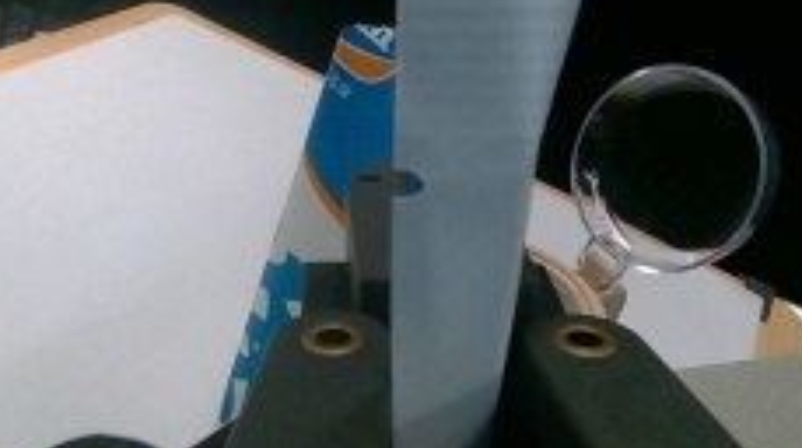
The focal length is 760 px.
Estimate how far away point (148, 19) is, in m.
0.633
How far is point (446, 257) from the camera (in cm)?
7.4
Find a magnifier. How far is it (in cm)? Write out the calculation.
Position in the image: (677, 166)
Endpoints: (575, 197), (772, 136)
Size in the image = sqrt((772 - 575)^2 + (197 - 136)^2) = 206 px
Physical size ≈ 7.9 cm
Depth = focal length * physical size / size in the image = 760 * 7.9 / 206 = 29.1 cm
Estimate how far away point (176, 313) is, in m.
0.378
